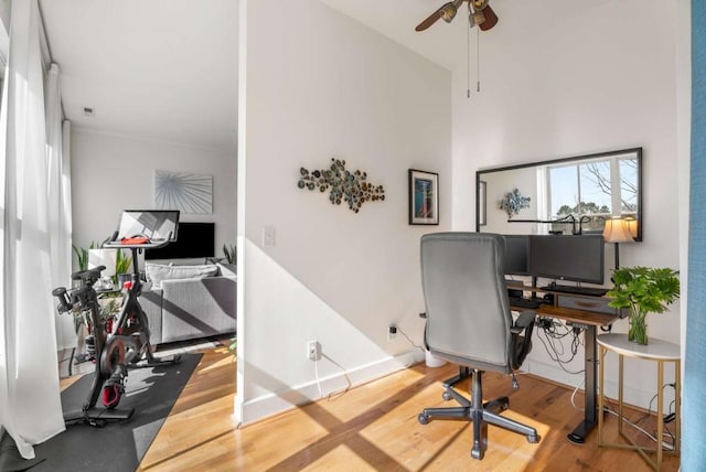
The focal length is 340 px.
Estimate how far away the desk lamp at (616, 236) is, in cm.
216.4
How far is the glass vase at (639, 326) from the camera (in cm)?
177.4
